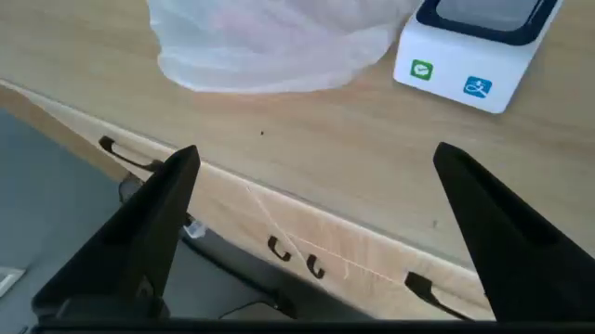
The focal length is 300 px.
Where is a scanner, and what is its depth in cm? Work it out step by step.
Position in the image: (474, 46)
Edge pixels: (411, 18), (532, 58)
Apparent size = √((532 − 411)² + (58 − 18)²) = 127 px
True size ≈ 9.1 cm
Depth = focal length × true size / apparent size = 300 × 9.1 / 127 = 21.5 cm
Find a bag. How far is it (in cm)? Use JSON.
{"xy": [270, 46], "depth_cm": 25.9}
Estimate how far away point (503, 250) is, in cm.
8.3
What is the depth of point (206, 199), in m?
0.478
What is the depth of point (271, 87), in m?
0.288
